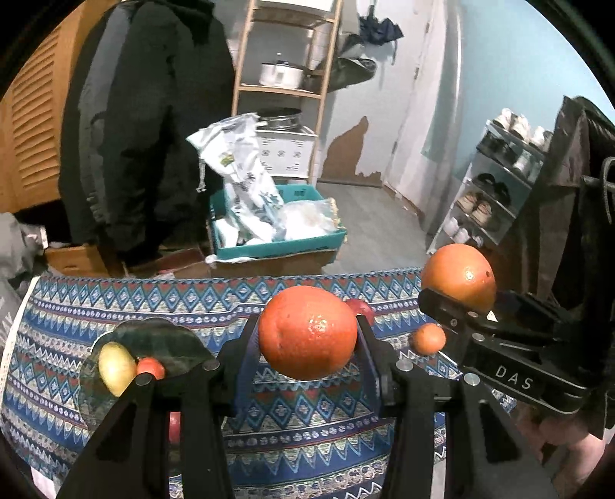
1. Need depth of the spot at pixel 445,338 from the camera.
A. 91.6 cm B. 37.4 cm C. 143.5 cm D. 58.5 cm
B.
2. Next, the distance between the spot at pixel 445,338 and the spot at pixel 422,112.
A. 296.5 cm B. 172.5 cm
B.
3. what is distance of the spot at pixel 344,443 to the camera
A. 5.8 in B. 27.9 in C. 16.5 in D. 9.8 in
D.
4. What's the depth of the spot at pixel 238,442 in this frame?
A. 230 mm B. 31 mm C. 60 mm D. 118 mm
A.
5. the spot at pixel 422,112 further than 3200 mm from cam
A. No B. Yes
A.
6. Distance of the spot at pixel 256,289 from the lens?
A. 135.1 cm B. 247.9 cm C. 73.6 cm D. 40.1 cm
D.
